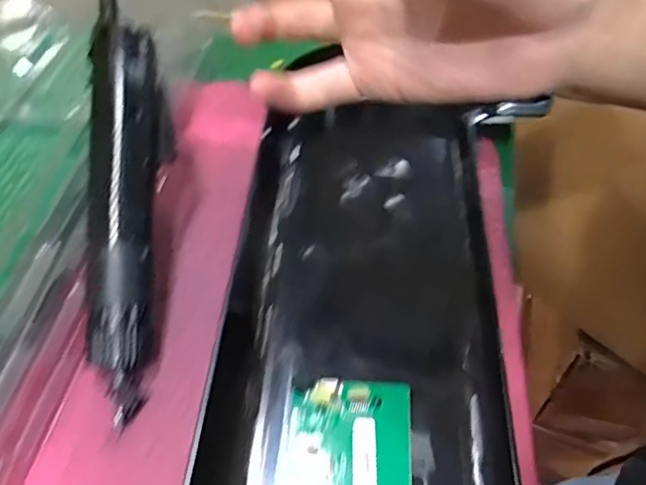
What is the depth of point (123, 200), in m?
0.289
